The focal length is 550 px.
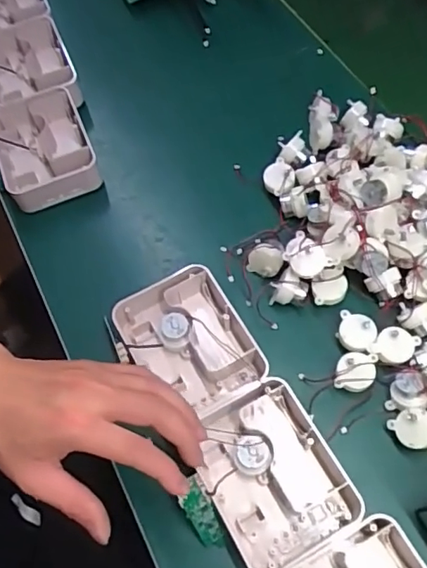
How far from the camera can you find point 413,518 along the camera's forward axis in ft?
1.444

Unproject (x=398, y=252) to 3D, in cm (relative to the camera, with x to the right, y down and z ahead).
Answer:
(16.8, -2.8, 49.9)

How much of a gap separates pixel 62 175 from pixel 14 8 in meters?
0.295

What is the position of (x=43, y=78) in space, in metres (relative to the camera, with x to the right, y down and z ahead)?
(-0.199, -0.241, 0.635)

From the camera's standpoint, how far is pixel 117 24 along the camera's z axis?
0.764 meters

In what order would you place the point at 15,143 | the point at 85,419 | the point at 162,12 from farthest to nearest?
the point at 162,12, the point at 15,143, the point at 85,419

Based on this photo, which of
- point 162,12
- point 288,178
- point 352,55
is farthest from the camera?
point 352,55

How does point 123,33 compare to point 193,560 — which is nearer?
point 193,560

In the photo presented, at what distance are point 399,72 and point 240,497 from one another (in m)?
0.705

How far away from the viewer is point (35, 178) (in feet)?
1.941

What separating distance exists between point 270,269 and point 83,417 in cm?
25.5

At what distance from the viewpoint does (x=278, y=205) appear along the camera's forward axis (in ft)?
1.861

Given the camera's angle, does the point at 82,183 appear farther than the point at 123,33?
No

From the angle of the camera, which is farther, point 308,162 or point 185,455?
point 308,162

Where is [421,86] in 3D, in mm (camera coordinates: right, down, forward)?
(329, -312, 868)

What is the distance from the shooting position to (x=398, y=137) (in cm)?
59.1

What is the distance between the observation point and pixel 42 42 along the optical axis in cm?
68.1

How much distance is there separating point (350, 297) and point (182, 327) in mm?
162

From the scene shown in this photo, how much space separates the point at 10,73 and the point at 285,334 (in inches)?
18.31

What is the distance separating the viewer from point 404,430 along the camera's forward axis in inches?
17.71

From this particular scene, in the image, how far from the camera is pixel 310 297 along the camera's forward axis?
511 mm

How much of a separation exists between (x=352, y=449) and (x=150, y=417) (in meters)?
0.196

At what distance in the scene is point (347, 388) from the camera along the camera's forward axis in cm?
46.8
